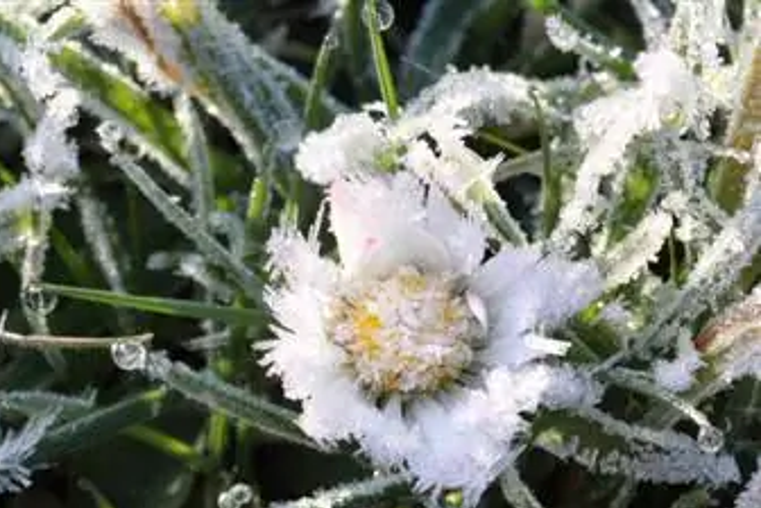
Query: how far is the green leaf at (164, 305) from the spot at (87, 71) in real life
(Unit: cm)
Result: 2.2
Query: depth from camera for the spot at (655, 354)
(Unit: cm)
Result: 15.6
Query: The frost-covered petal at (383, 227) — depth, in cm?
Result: 15.3
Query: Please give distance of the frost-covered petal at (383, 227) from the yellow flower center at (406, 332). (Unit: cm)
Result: 0.7
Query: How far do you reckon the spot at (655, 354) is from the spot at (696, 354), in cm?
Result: 0.4
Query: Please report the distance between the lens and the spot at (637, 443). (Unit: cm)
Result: 15.6
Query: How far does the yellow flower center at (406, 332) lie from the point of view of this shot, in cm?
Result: 15.1
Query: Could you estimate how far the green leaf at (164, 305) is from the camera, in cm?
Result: 15.7
